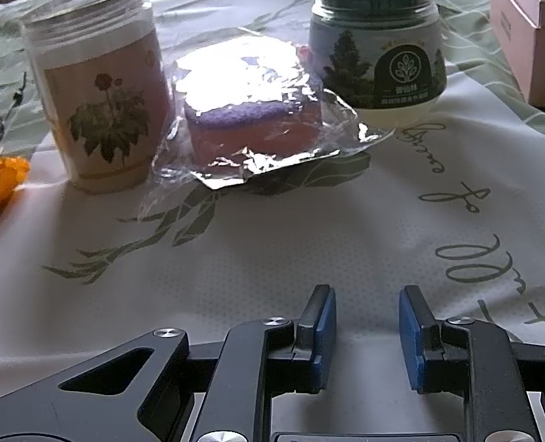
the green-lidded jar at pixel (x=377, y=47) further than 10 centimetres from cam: yes
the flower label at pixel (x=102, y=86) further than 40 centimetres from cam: no
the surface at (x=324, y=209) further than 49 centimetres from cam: no
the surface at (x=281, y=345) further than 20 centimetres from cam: no
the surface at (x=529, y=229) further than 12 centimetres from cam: yes
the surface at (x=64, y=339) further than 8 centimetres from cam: yes
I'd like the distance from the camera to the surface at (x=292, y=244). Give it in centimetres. The camera's distance to the surface at (x=292, y=244) comes out to 19.6 centimetres.
